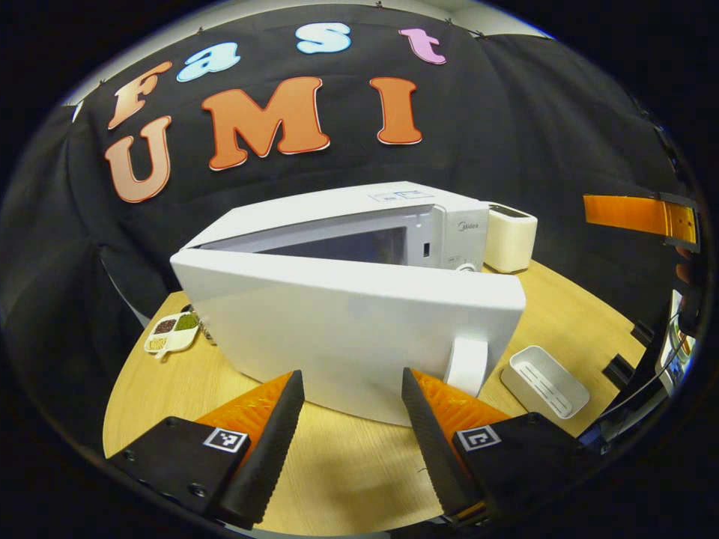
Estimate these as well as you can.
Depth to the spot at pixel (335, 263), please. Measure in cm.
16.5
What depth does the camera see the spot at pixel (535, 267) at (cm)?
54.0
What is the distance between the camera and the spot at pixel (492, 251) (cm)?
51.5
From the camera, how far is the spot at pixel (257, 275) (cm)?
16.8
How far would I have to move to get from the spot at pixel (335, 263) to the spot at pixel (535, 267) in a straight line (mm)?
637
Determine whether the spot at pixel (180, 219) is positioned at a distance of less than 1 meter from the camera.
Yes.
